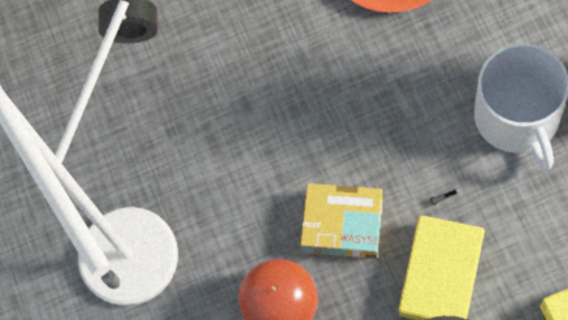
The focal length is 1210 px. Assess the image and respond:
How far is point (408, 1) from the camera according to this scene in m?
1.343

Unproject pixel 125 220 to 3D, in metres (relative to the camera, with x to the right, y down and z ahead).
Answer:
(-0.170, 0.065, 1.289)

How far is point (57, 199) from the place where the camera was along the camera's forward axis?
81.2cm

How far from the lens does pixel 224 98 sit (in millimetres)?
1342

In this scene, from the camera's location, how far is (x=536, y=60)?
4.158ft

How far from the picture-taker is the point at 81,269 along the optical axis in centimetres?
127.6

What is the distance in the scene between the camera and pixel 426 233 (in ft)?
4.056

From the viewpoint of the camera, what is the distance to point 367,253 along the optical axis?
1.246 m

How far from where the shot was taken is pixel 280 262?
1.210 meters
